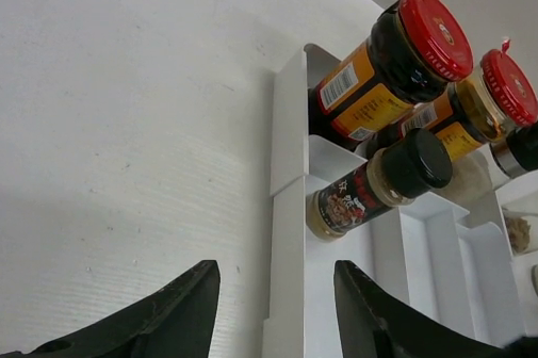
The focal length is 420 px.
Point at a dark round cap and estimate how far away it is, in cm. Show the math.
Location: (416, 164)
Endpoints: (399, 142), (435, 188)
Size in the image = √((435 − 399)² + (188 − 142)²) = 58 px
True size ≈ 3.5 cm
Depth = focal length × true size ÷ size in the image = 420 × 3.5 ÷ 58 = 25.3 cm
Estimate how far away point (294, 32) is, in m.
0.409
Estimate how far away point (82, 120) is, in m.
0.244
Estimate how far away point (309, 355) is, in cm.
27.4
